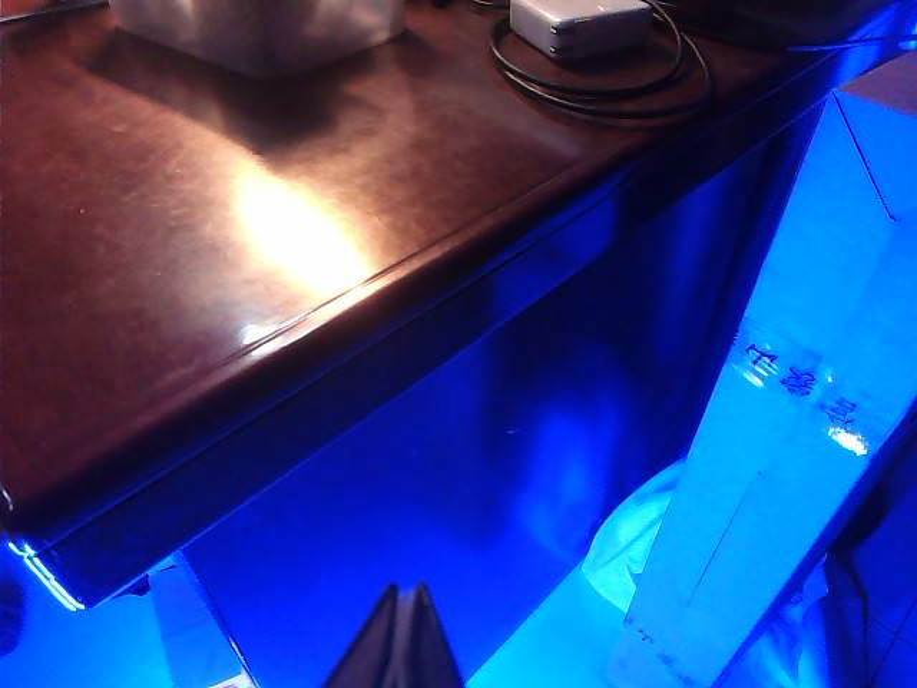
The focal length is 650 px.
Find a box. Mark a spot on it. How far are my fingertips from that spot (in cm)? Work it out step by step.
Where the fingertips would meet: at (405, 595), depth ≈ 9.6 cm
Box: at (258, 29), depth ≈ 42.4 cm
Ahead = object depth − fingertip depth = 42.4 − 9.6 = 32.8 cm
Right of the fingertips ≈ -12.6 cm
Down from the fingertips ≈ -23.9 cm
Straight-line distance = √(ahead² + right² + down²) = √(32.8² + (-12.6)² + (-23.9)²) = 42.5 cm
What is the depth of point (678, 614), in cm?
68.7
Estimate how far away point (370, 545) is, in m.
0.509
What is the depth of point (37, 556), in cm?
20.9
